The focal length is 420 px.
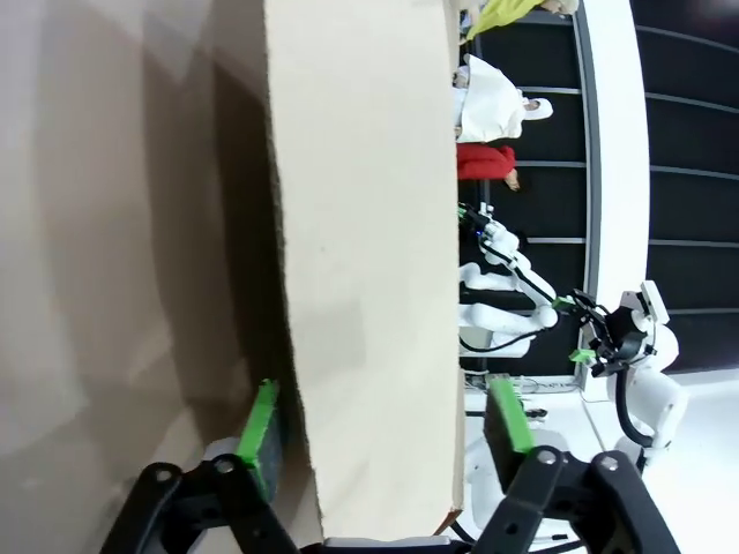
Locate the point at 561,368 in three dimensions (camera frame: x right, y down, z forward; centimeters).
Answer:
(243.2, 108.0, 484.3)

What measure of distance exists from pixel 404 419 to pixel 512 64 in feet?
15.669

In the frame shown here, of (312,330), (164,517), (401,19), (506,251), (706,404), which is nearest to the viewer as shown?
(164,517)

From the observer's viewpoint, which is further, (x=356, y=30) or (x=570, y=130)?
(x=570, y=130)

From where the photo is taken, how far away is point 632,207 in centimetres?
393.0

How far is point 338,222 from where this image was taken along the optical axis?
138 mm

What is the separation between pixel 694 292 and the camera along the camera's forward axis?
4.043 m

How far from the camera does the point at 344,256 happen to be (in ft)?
0.469

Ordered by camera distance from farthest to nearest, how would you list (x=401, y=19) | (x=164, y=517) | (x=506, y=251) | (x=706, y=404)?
(x=706, y=404) → (x=506, y=251) → (x=401, y=19) → (x=164, y=517)

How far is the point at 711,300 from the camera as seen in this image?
157.85 inches

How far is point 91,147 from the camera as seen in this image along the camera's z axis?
0.321ft

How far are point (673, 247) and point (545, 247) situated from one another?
163.5 cm

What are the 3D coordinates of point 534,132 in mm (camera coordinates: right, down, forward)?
(1797, -1647, 4128)

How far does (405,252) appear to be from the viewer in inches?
6.91

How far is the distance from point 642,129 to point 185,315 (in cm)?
497.5

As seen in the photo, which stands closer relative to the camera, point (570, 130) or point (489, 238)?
point (489, 238)

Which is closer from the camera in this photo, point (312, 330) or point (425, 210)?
point (312, 330)

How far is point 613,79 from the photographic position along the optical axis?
11.833ft

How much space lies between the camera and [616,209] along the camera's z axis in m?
3.978

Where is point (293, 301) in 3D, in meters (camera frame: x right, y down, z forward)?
(-0.023, 0.006, 0.125)

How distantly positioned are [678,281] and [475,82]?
3523mm

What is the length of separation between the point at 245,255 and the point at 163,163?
70mm

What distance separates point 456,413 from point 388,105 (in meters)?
0.194
